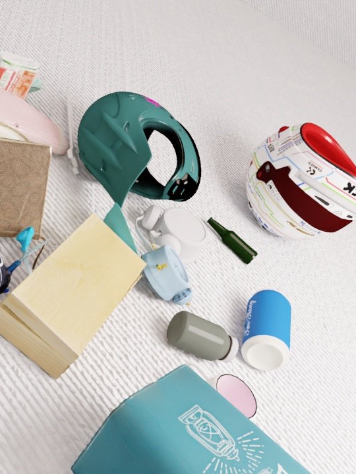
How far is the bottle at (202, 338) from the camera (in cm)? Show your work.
Edges: (168, 324), (236, 354)
Actual span ≈ 11.8 cm
Apparent span = √((236 - 168)² + (354 - 324)²) = 74 px
Focal length ≈ 600 px
Depth = focal length × actual span / apparent span = 600 × 11.8 / 74 = 95.7 cm
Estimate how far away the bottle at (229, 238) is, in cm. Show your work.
Edges: (208, 219), (252, 259)
Actual span ≈ 12.4 cm
Apparent span = √((252 - 208)² + (259 - 219)²) = 59 px
Depth = focal length × actual span / apparent span = 600 × 12.4 / 59 = 126.1 cm
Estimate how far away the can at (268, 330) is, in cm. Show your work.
Edges: (274, 290), (261, 371)
Actual span ≈ 14.2 cm
Apparent span = √((274 - 261)² + (371 - 290)²) = 82 px
Depth = focal length × actual span / apparent span = 600 × 14.2 / 82 = 103.9 cm
